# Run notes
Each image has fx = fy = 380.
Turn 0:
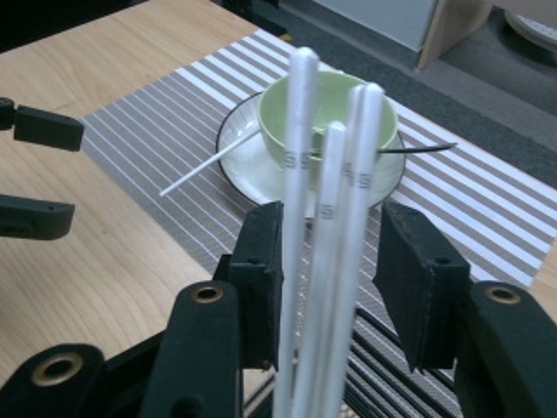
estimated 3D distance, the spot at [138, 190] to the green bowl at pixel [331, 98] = 8 inches.
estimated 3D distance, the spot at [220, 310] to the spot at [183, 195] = 12 inches.
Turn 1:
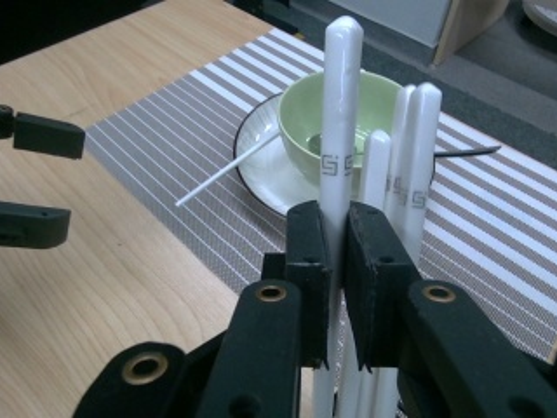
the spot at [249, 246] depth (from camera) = 12 inches.
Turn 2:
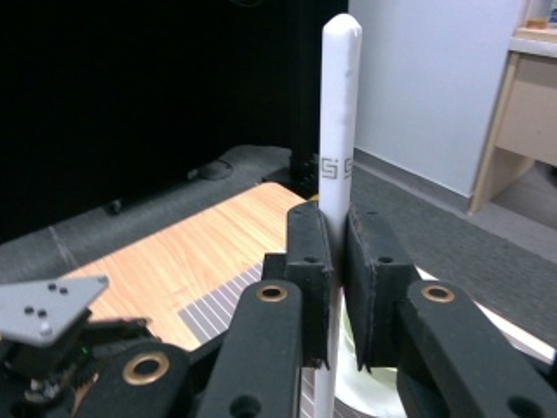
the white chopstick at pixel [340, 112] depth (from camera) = 3 inches.
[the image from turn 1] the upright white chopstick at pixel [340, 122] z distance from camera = 3 inches.
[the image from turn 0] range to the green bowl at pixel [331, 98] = 15 inches.
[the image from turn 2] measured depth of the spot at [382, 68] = 66 inches.
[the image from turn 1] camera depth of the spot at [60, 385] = 10 inches.
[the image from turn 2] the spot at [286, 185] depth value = 73 inches.
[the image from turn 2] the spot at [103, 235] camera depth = 62 inches.
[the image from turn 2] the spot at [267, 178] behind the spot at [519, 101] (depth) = 24 inches.
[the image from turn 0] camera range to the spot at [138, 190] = 14 inches.
